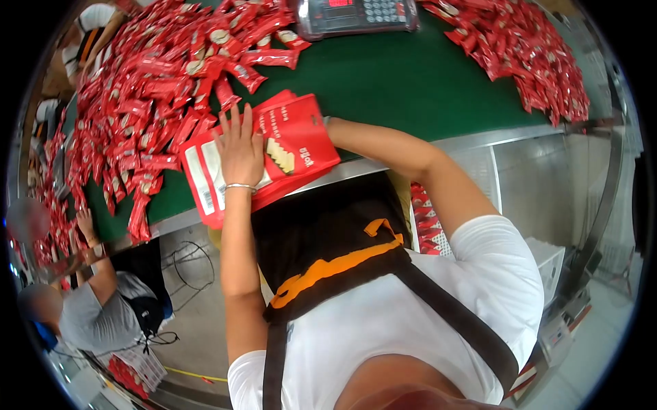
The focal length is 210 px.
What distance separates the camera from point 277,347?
0.21m

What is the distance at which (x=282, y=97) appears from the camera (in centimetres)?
39.8

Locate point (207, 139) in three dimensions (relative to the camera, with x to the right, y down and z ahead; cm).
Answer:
(-26.3, -14.5, 39.1)

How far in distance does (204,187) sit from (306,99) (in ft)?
0.96

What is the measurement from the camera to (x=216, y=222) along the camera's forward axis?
0.42 m

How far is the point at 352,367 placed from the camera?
160mm

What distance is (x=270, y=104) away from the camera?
38.9cm

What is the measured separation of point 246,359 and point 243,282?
0.476ft

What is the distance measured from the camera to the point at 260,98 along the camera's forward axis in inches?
16.39

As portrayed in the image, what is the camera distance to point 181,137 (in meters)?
0.41

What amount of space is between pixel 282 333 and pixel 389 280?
150 millimetres

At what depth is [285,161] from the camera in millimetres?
375

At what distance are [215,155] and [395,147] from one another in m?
0.37

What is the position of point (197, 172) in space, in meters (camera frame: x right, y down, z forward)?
(-0.296, -0.073, 0.409)

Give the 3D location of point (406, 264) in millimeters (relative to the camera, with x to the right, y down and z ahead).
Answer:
(93, 71, 228)

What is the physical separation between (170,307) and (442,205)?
1150mm

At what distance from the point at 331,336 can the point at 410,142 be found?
311 millimetres

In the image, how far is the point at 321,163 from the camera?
39.2 cm
